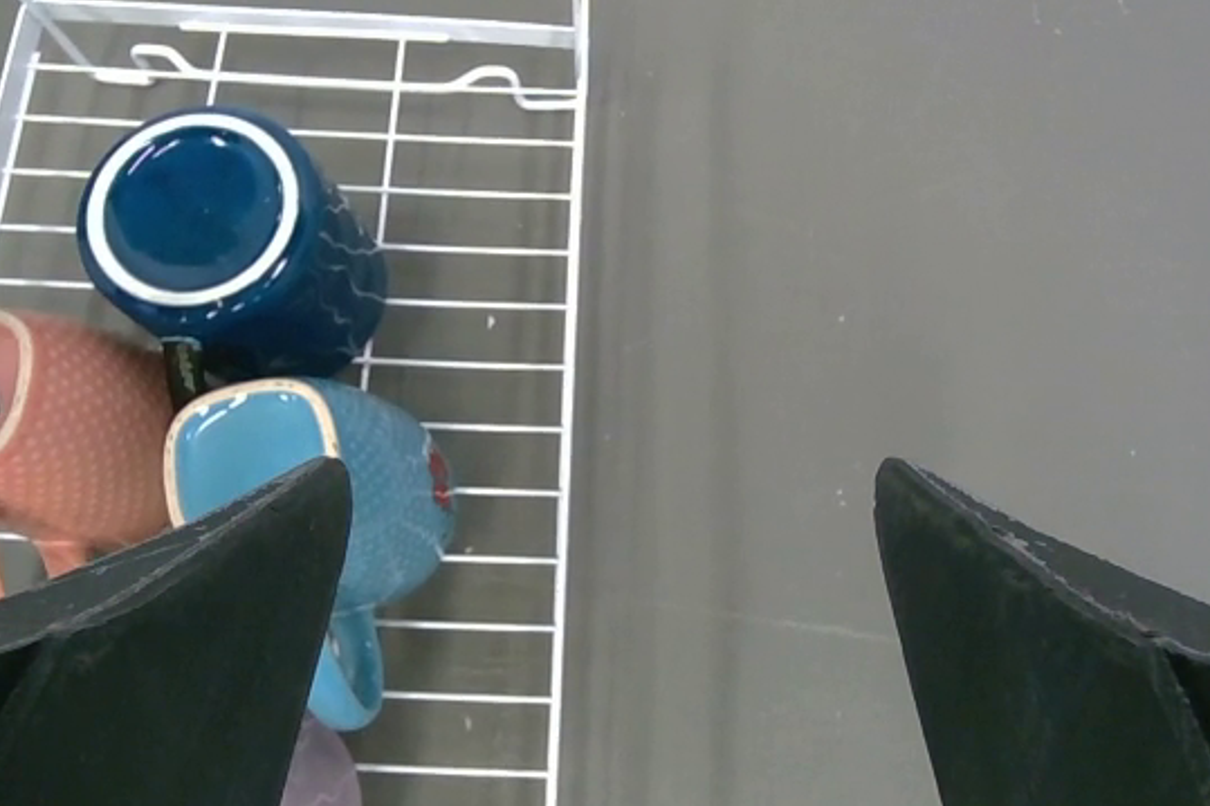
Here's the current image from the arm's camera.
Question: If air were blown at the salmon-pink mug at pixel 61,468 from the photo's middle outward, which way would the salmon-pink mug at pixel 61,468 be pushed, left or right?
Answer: left

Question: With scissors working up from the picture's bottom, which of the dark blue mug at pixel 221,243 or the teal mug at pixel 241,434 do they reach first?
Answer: the teal mug

